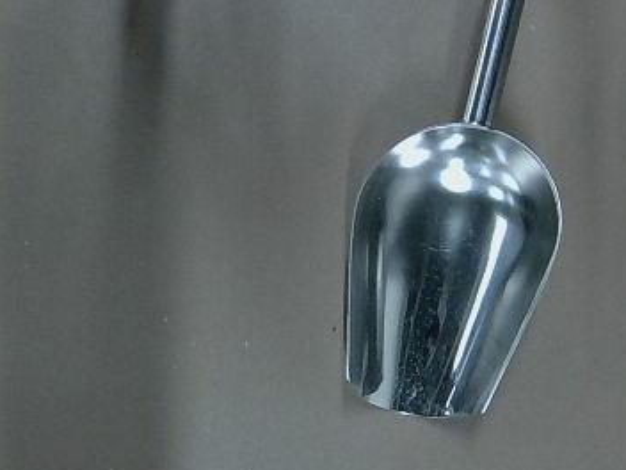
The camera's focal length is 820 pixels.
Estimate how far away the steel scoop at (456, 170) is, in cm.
38.7
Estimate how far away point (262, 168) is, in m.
0.432
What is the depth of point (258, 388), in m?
0.421
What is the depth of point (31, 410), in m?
0.421
